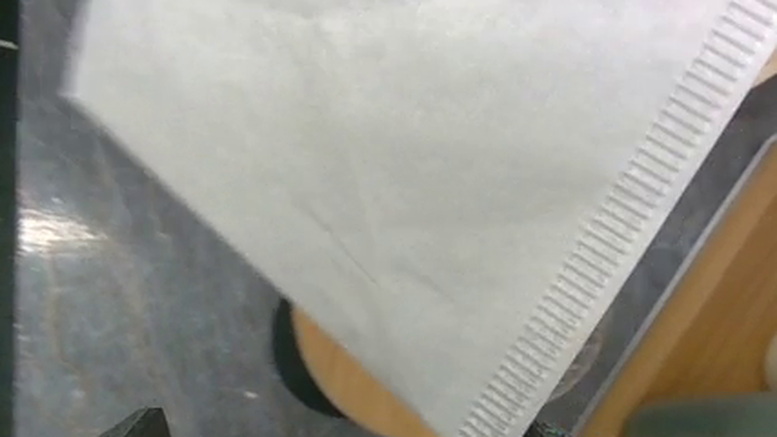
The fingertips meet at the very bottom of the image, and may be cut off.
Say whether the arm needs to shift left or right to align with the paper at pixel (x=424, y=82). right
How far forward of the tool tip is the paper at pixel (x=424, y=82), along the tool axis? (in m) around 0.019 m
